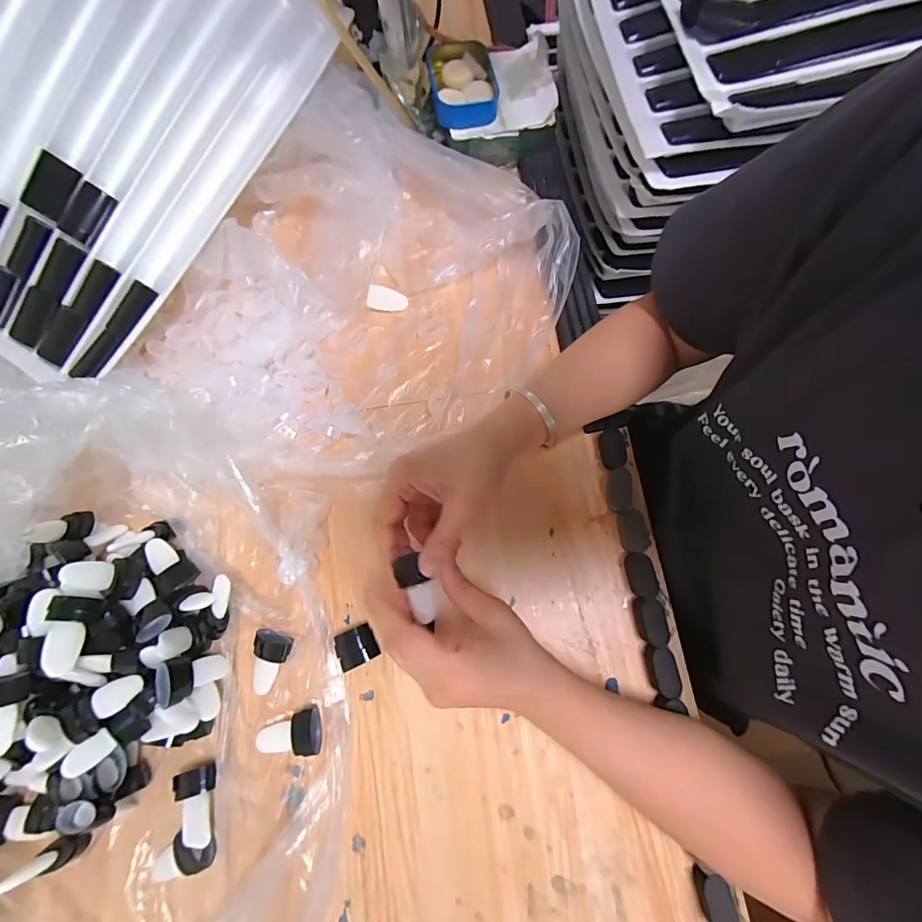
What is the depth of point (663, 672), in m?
0.311
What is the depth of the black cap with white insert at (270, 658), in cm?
33.8
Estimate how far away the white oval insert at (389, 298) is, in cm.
42.6
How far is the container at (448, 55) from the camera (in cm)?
43.0
